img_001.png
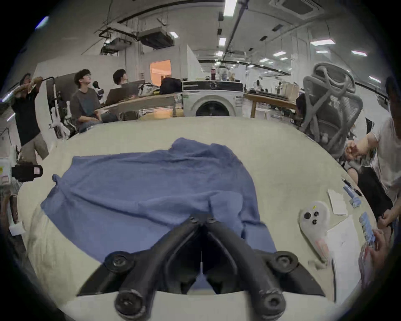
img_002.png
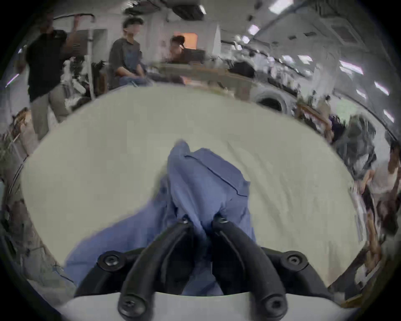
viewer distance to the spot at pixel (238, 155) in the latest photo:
26 cm
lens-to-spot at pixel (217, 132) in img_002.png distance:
31 cm
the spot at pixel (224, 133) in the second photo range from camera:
31 cm
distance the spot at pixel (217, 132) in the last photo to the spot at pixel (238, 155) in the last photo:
9 cm
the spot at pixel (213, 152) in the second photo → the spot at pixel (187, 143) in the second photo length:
6 cm
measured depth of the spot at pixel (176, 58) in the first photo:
420 cm
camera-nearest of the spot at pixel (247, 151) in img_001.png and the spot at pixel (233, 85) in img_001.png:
The spot at pixel (247, 151) in img_001.png
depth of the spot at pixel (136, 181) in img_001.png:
26 cm
